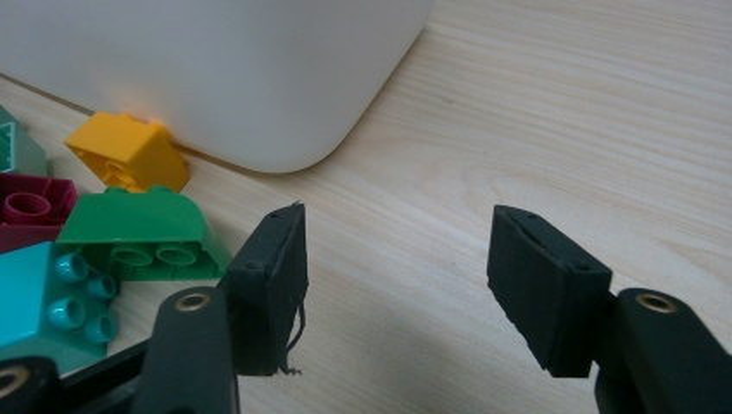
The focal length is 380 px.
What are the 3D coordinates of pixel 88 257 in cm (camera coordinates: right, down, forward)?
(-9.7, 1.8, 13.0)

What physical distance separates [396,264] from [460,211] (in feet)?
0.12

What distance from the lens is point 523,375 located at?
12.1 cm

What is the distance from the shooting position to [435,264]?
0.14 m

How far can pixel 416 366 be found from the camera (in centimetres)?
12.4

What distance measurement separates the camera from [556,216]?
15.5cm

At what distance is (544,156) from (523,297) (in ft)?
0.37

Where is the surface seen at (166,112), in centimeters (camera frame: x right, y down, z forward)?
(-7.8, -3.7, 14.6)

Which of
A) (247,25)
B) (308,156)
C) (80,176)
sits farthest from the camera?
(80,176)

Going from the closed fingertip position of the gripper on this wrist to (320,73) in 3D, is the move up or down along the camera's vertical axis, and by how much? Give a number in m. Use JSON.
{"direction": "up", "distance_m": 0.051}

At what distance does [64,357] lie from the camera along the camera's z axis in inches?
4.60

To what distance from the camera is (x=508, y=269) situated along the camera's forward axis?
0.285 ft

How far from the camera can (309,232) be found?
0.15 meters

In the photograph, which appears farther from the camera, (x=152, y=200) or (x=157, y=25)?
(x=152, y=200)

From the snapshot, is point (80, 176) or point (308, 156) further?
point (80, 176)

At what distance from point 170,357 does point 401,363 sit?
8.7 centimetres

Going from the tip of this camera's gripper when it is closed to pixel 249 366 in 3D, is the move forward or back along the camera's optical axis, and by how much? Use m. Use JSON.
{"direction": "back", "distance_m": 0.042}

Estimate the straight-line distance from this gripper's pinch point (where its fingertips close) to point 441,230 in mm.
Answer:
46

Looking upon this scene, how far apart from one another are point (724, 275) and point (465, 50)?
16.1 cm

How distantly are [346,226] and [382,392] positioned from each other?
2.50 inches

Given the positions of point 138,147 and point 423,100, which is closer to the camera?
point 138,147

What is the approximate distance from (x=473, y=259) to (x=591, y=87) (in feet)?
0.42

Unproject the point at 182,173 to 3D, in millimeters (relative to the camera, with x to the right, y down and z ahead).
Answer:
(-81, -15, 166)

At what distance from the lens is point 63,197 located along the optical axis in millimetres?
160

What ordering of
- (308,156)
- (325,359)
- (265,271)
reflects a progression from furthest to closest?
(308,156)
(325,359)
(265,271)

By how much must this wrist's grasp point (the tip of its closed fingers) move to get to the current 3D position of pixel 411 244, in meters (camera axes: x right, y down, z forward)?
(0.010, 0.008, 0.037)

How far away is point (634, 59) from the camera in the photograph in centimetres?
21.2
